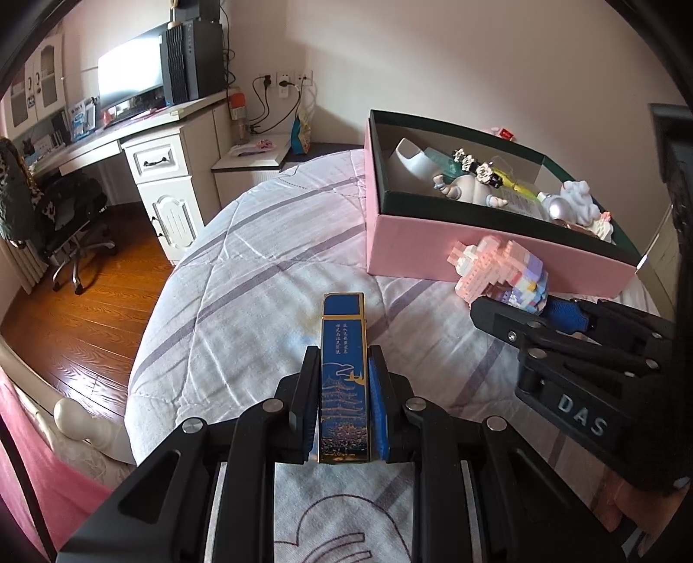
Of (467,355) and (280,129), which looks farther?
(280,129)

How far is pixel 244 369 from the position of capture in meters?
0.117

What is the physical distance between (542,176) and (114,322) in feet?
4.959

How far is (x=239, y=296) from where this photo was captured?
147 mm

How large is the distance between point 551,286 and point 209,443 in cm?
23.6

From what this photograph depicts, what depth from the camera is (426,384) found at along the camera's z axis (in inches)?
4.69

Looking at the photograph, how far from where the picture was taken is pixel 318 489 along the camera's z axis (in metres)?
0.084

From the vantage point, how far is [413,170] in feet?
0.565

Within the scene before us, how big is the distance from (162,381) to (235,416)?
45 mm

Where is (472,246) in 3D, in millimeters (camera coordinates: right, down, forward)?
(72, -22, 133)

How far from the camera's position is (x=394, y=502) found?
0.263 feet

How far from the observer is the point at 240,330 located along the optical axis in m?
0.132

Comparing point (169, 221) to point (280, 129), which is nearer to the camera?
point (169, 221)

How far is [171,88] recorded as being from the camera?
0.668m

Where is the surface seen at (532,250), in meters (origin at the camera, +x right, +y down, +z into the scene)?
(0.126, -0.023, 0.142)

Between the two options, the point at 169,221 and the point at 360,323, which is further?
the point at 169,221

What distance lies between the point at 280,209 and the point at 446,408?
7.20 inches

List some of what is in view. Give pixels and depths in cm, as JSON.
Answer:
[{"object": "quilt", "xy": [243, 303], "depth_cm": 14.3}]
